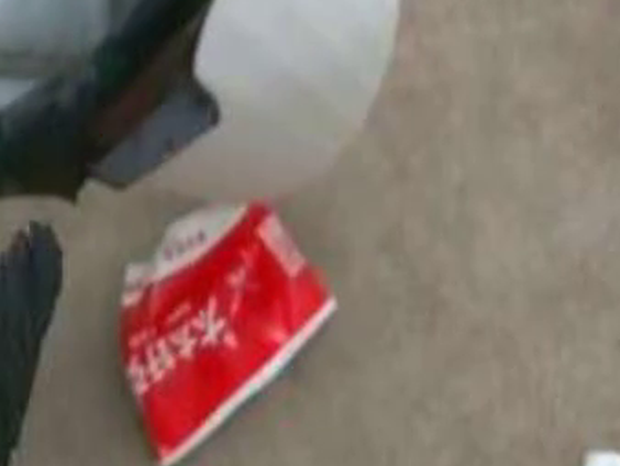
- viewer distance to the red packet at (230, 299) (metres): 0.625
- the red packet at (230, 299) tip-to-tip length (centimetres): 14.6
